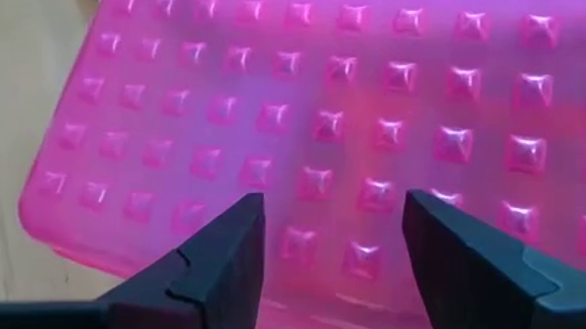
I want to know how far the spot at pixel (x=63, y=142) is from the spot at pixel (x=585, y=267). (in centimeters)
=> I'd say 15.0cm.
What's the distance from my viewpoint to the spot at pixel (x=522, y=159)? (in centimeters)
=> Depth: 10.2cm.
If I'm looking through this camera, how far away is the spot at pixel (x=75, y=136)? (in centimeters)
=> Roughly 14.3cm.
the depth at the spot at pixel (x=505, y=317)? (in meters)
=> Estimated at 0.066m.
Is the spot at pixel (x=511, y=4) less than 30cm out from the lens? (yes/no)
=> Yes.
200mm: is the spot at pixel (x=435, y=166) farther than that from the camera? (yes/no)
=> No.
